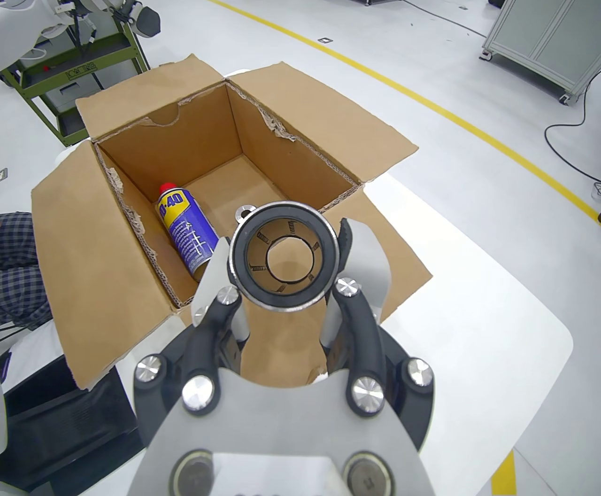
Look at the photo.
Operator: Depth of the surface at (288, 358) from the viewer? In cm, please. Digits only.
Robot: 19.6
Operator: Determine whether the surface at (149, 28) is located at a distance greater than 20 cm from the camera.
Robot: yes
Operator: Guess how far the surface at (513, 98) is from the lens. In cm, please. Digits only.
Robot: 166.8
